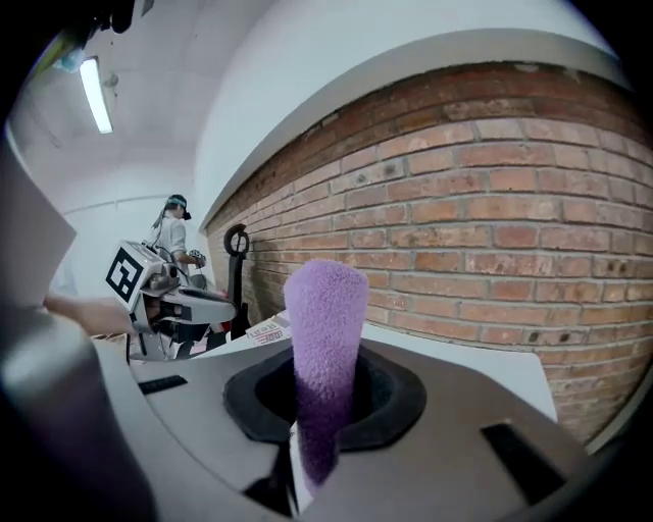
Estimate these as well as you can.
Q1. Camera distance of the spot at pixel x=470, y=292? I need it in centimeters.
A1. 28.3

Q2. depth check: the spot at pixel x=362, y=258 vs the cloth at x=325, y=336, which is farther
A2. spot at pixel x=362, y=258

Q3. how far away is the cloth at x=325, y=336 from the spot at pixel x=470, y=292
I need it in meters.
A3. 0.402

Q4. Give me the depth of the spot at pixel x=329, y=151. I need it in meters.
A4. 0.458

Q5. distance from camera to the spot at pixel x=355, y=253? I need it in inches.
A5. 18.6

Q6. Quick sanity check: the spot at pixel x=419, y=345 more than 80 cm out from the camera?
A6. No.

